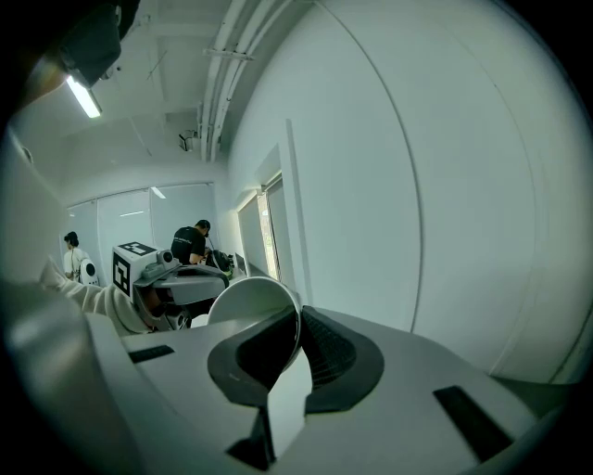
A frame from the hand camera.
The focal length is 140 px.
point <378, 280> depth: 389 millimetres.
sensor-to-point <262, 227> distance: 1441 millimetres.
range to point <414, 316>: 303 millimetres.
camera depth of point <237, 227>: 2444 millimetres.
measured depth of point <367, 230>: 404 millimetres.
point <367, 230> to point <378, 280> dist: 160 millimetres.
